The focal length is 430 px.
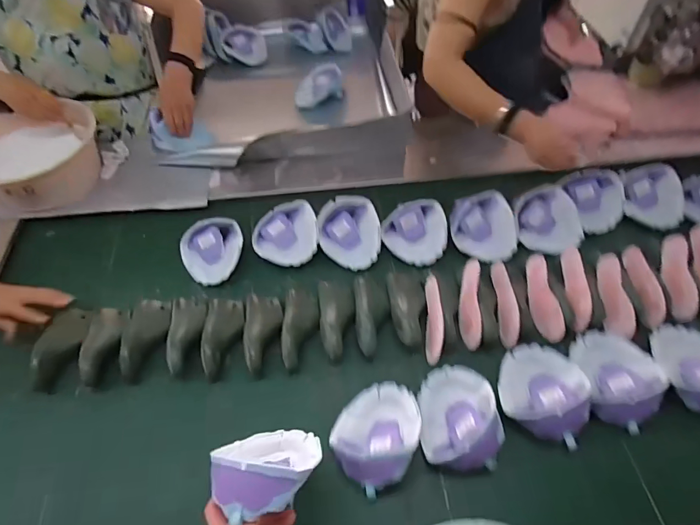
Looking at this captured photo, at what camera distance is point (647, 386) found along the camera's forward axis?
703mm

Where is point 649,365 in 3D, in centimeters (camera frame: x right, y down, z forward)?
(50.8, 17.4, 72.6)

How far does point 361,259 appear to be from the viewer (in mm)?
898

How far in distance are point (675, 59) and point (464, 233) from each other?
0.798 meters

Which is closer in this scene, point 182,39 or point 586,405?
point 586,405

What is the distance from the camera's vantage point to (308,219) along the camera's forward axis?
36.61 inches

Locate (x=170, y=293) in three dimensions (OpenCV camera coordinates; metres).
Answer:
(-0.384, 0.065, 0.915)

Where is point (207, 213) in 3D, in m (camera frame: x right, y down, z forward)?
(-0.337, -0.117, 1.014)

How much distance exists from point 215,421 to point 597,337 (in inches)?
27.39

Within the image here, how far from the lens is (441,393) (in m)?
0.737

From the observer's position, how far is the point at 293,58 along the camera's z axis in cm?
139.1

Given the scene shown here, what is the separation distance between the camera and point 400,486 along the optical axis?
2.198 feet

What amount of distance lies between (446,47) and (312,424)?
2.745 ft

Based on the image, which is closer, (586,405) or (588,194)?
(586,405)

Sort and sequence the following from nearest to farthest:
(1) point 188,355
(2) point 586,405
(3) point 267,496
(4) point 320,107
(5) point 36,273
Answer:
(3) point 267,496, (2) point 586,405, (1) point 188,355, (5) point 36,273, (4) point 320,107

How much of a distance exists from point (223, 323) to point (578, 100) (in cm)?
105.0

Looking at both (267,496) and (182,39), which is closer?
(267,496)

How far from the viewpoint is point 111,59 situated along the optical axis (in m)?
1.080

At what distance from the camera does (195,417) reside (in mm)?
697

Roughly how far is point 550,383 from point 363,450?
337mm

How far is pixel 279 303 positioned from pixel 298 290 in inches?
1.78

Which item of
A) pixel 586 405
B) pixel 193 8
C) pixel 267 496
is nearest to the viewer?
pixel 267 496

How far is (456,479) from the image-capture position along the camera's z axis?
2.177 feet
